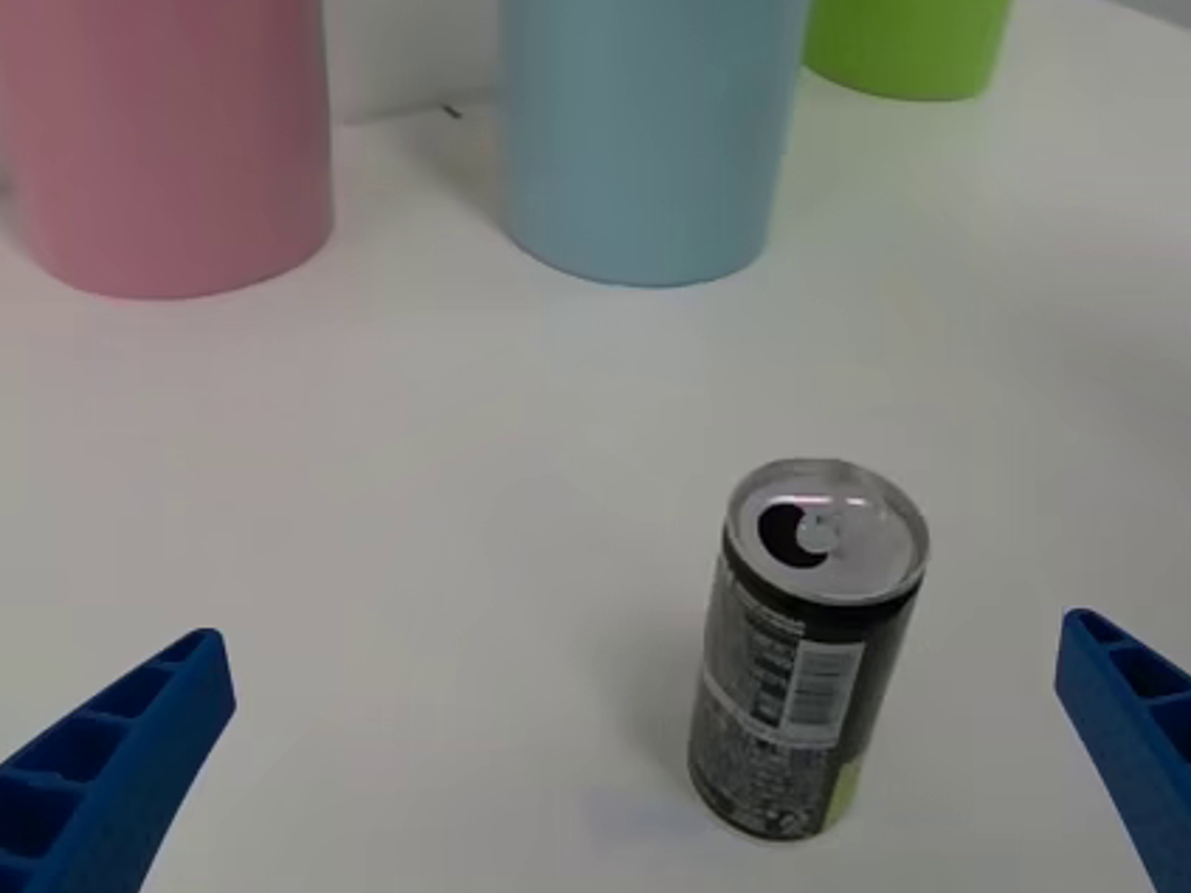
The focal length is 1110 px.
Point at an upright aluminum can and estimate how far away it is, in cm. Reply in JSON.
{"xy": [801, 646], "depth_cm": 27.3}
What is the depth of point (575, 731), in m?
0.346
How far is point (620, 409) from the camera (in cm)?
48.5
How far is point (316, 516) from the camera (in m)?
0.419
